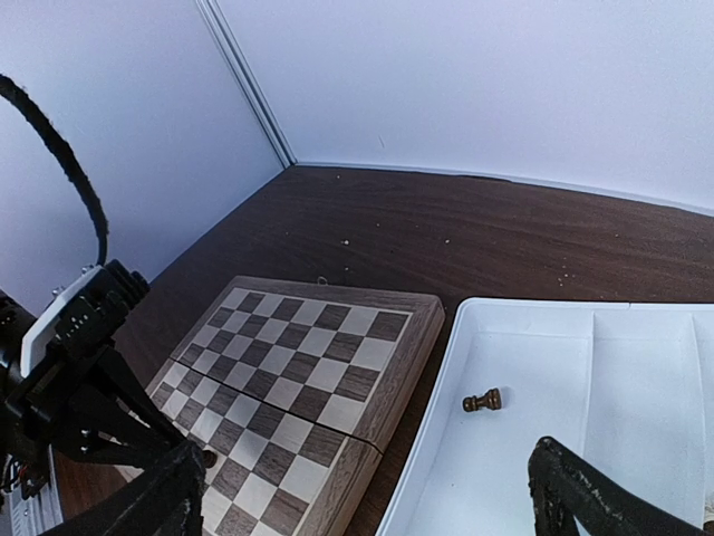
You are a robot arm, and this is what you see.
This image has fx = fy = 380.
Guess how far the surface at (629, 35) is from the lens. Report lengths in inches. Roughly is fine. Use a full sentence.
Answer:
The picture puts the surface at (629, 35) at a depth of 10 in.
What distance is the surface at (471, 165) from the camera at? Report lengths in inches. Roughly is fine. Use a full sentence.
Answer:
From the viewpoint of this photo, the surface at (471, 165) is 21 in away.
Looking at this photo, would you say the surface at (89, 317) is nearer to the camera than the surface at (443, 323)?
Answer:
yes
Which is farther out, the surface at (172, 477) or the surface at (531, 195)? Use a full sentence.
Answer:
Of the two, the surface at (172, 477) and the surface at (531, 195), the farther is the surface at (531, 195).
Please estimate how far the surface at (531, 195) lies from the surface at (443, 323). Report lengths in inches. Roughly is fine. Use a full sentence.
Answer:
The vector from the surface at (531, 195) to the surface at (443, 323) has a length of 8 in.
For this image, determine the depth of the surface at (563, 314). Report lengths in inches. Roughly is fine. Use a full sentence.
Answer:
Judging by eye, the surface at (563, 314) is 10 in from the camera.
